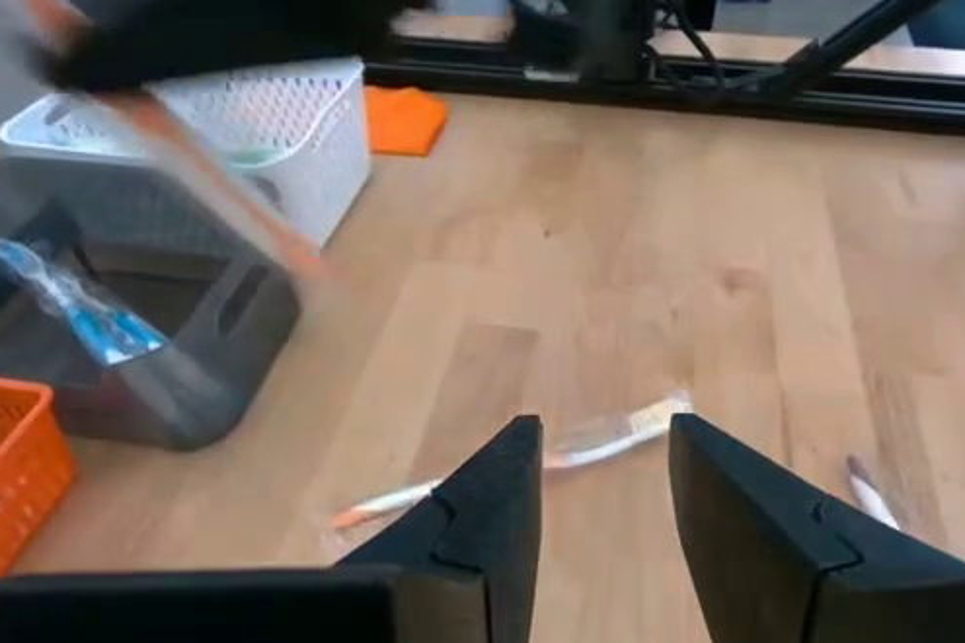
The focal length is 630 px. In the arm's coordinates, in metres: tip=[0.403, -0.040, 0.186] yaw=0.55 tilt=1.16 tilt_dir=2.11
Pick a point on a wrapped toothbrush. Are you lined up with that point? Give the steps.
Wrapped toothbrush: at (646, 425)
Going straight down, the gripper lands: below the picture
Error right in the picture ≈ 0.049 m
Error up in the picture ≈ 0.139 m
Picture right, in the arm's axes = (cos(yaw), sin(yaw)) = (cos(0.55), sin(0.55)) = (0.853, 0.523)
Picture up, in the arm's axes = (-sin(yaw), cos(yaw)) = (-0.523, 0.853)
Move = error right × picture right + error up × picture up = 0.049 × (0.853, 0.523) + 0.139 × (-0.523, 0.853) = (-0.031, 0.144) m
Goal = tip + move = (0.403, -0.040) + (-0.031, 0.144) = (0.372, 0.104) m
Distance to move = √((-0.031)² + 0.144²) = 0.147 m
Lined up (within 0.02 m)? 0.147 ≥ 0.02, so no
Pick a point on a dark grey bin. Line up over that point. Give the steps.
Dark grey bin: at (207, 392)
Going straight down, the gripper lands: below the picture
Error right in the picture ≈ -0.170 m
Error up in the picture ≈ 0.134 m
Picture right, in the arm's axes = (cos(yaw), sin(yaw)) = (cos(0.55), sin(0.55)) = (0.853, 0.523)
Picture up, in the arm's axes = (-sin(yaw), cos(yaw)) = (-0.523, 0.853)
Move = error right × picture right + error up × picture up = -0.170 × (0.853, 0.523) + 0.134 × (-0.523, 0.853) = (-0.215, 0.025) m
Goal = tip + move = (0.403, -0.040) + (-0.215, 0.025) = (0.188, -0.015) m
Distance to move = √((-0.215)² + 0.025²) = 0.216 m
Lined up to begin with (within 0.02 m)? 0.216 ≥ 0.02, so no
